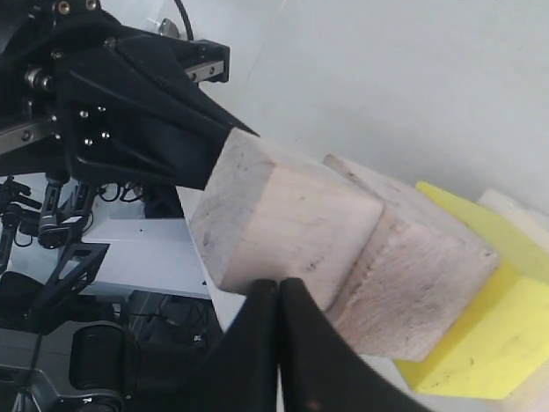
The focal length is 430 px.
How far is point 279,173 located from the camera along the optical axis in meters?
0.110

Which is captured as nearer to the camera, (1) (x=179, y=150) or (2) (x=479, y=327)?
(2) (x=479, y=327)

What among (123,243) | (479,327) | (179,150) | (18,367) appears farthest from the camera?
(123,243)

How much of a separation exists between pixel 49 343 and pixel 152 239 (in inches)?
34.25

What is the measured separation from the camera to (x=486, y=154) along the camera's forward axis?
32.3 centimetres

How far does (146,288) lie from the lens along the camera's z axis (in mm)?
1404

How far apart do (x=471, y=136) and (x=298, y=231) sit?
269 mm

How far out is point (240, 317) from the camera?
3.72 inches

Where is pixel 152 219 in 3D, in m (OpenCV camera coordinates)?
(-0.378, 0.042, 1.347)

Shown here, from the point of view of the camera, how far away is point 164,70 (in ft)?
0.600

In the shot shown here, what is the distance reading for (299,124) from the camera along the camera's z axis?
0.568 metres

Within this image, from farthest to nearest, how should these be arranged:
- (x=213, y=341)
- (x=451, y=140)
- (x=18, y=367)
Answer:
(x=213, y=341) → (x=18, y=367) → (x=451, y=140)

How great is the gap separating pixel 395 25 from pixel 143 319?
2559 mm

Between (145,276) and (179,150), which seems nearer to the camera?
(179,150)

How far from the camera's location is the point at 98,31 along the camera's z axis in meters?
0.192

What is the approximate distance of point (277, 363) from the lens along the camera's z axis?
9.9cm

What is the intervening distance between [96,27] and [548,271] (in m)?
0.210

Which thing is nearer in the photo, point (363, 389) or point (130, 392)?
point (363, 389)

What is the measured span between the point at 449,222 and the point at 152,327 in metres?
2.573

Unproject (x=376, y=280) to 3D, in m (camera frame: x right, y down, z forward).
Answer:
(0.031, 0.022, 0.131)

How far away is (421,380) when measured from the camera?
0.531 ft

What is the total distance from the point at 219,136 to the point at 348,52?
1.287 ft

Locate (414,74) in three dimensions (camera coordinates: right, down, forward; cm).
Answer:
(13.2, -12.4, 40.8)
